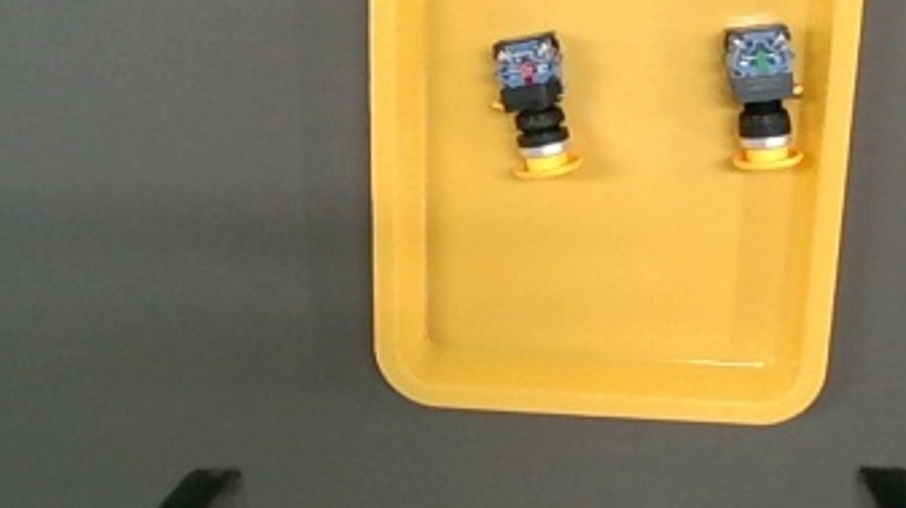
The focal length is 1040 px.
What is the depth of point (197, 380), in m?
0.652
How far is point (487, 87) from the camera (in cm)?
60.1
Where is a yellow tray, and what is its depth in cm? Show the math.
Position in the image: (654, 283)
Endpoints: (373, 111), (848, 136)
Apparent span = sqrt((848 - 373)**2 + (136 - 111)**2) = 476 px
Physical span ~ 26.4 cm
Distance = focal length * physical span / apparent span = 1040 * 26.4 / 476 = 57.7 cm
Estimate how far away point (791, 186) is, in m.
0.605
